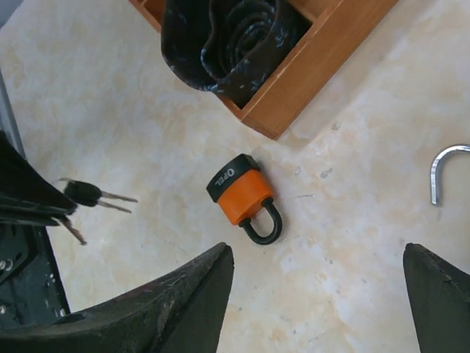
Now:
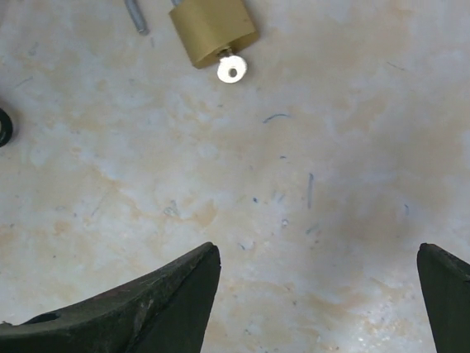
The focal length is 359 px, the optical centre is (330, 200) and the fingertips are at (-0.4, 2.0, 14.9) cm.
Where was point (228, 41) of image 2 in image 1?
out of view
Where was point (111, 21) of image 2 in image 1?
[407, 178]
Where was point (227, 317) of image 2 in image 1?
out of view
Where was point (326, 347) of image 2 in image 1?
out of view
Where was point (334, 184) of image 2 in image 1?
out of view
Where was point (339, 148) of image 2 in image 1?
out of view
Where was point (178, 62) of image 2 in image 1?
[458, 244]
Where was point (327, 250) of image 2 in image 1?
out of view
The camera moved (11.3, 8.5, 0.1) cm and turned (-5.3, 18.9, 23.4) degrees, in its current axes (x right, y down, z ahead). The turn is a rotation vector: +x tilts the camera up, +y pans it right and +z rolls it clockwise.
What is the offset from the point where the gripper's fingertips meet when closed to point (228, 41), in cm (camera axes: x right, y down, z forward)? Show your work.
Match in image 1: out of view, so can't triangulate
Estimated depth ≈ 22.8 cm
Right of the camera ≈ -6.6 cm
Down from the camera ≈ -10.2 cm
Offset = (right, down, depth) - fingertips = (-6.6, -10.2, 22.8) - (-0.4, 2.0, 14.9) = (-6.2, -12.2, 7.9) cm
If I closed now, would that point be between the fingertips? no
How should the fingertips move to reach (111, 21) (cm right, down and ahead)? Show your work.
Match in image 1: (407, 178)
Lens distortion: small
Corrected for the turn = (407, 178) rotated by (5.3, -18.9, -23.4) degrees = (269, 141)
Disparity in x = 269 - 111 = 158 px
Pixels from centre = 269 - 330 = -61 px
Depth = (focal length * move right - pixels from centre * move ahead) / disparity = (359 * 11.3 - (-61) * 0.1) / 158 = (4056.7 - (-6.1)) / 158 = 4062.8 / 158 = 25.7 cm
Right of the camera ≈ -15.9 cm
Down from the camera ≈ -13.0 cm
Offset = (right, down, depth) - fingertips = (-15.9, -13.0, 25.7) - (-0.4, 2.0, 14.9) = (-15.5, -15.0, 10.8) cm
If I closed now, would that point be between the fingertips? no
